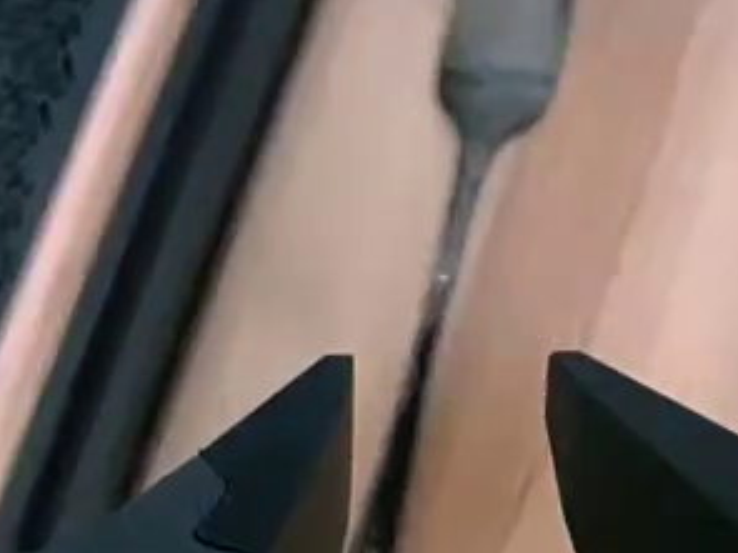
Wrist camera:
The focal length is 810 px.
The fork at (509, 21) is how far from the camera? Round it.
roughly 17 centimetres

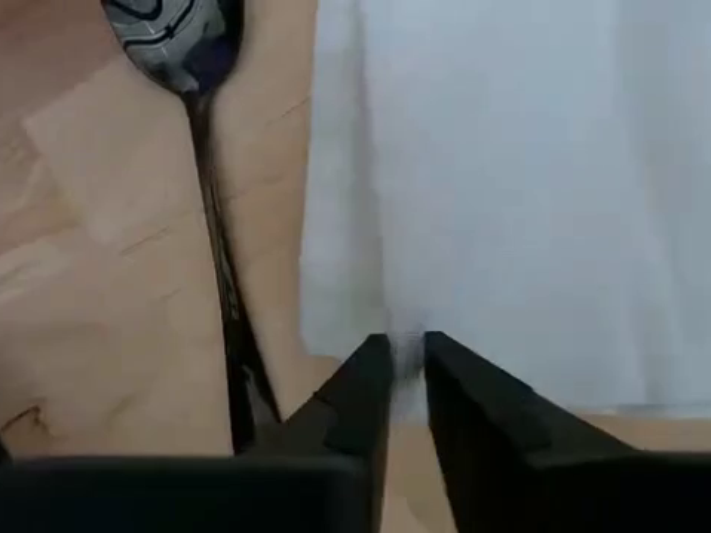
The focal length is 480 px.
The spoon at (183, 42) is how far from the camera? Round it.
roughly 13 centimetres

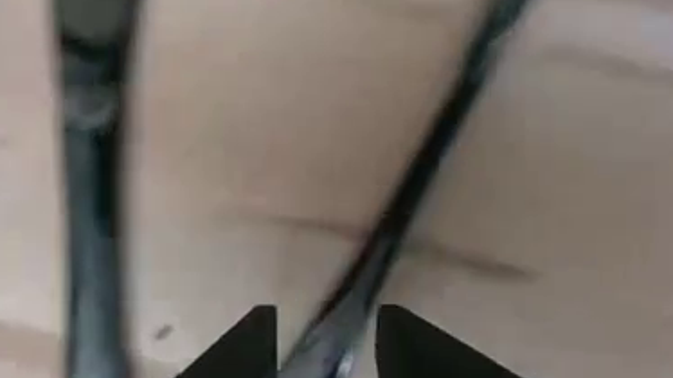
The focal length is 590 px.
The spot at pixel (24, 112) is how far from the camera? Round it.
roughly 10 centimetres

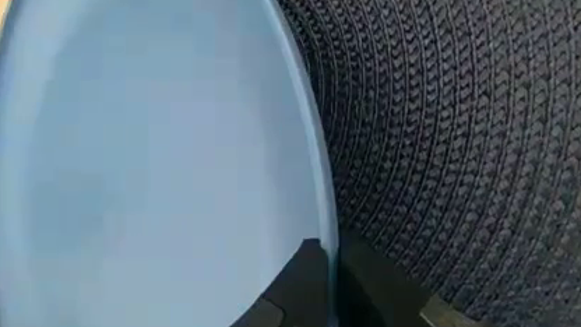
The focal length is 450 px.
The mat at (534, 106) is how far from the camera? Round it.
roughly 13 centimetres

